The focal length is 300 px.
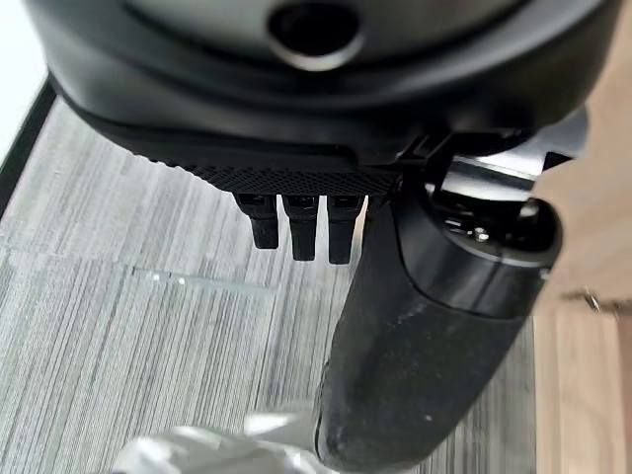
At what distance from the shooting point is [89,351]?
528mm

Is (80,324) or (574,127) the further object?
(80,324)

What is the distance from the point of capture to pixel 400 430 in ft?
0.243

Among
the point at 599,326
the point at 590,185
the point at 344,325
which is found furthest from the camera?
the point at 599,326

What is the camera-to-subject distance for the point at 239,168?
70mm

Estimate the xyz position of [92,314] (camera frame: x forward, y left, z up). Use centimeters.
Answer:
(54.8, 43.7, -12.2)

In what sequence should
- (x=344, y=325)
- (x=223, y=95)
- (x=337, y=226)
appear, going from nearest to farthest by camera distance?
(x=223, y=95)
(x=344, y=325)
(x=337, y=226)

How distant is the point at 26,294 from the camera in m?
0.557

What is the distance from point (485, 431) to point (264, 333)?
407 mm

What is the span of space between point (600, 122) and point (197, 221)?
2.002ft

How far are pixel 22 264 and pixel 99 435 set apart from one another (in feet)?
1.199

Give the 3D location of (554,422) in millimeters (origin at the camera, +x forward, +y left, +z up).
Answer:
(453, -341, -265)

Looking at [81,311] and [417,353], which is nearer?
[417,353]

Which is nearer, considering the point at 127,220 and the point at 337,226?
the point at 337,226

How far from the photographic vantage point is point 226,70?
0.044 meters

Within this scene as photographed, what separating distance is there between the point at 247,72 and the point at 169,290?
0.605 m

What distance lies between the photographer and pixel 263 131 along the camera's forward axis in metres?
0.053

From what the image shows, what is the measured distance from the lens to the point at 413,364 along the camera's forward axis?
0.064 metres

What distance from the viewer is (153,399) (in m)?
0.506

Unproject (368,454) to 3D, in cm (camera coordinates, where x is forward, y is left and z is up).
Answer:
(8.1, -1.0, -5.6)

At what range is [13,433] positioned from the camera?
0.485 metres

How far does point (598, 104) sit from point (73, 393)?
2.511 ft

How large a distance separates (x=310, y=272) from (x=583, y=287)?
41.4 cm
